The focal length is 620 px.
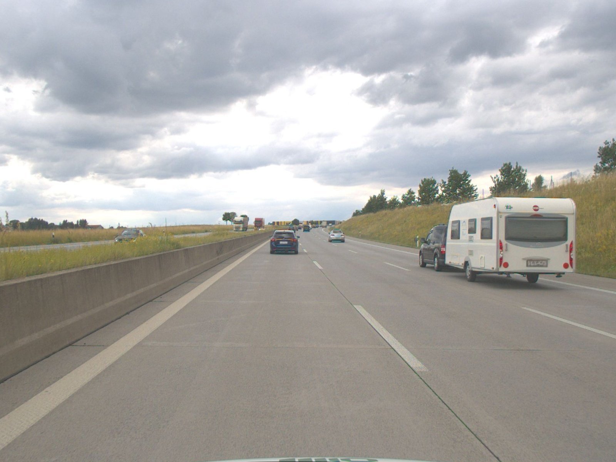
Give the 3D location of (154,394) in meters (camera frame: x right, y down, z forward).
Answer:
(-1.43, 1.45, 5.75)

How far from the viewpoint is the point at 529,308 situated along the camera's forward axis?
1284 cm

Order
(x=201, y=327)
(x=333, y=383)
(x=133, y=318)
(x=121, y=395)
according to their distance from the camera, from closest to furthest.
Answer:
(x=121, y=395)
(x=333, y=383)
(x=201, y=327)
(x=133, y=318)

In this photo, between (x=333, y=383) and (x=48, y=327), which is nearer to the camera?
(x=333, y=383)

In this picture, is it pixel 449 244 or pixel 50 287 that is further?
pixel 449 244

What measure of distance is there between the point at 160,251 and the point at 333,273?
7.88 meters

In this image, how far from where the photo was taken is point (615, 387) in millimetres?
6339

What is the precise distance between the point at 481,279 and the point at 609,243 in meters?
16.0

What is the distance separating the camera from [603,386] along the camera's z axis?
249 inches

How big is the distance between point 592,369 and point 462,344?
177cm

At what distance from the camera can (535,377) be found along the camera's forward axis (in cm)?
668

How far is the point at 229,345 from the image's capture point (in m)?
8.30

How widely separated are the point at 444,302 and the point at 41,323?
8891 millimetres

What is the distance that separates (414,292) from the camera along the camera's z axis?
52.3 ft

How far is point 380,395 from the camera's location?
5.83 m

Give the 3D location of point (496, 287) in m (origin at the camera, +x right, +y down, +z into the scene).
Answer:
(5.28, 1.50, 17.55)

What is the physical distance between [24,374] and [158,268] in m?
8.02

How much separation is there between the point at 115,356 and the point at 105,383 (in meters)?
1.34

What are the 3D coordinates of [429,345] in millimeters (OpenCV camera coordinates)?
(1622, 1463, 8335)

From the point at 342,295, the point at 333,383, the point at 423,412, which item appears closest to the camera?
the point at 423,412

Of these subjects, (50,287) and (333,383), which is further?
(50,287)

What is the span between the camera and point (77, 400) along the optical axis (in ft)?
18.1

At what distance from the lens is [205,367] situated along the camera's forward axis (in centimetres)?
693
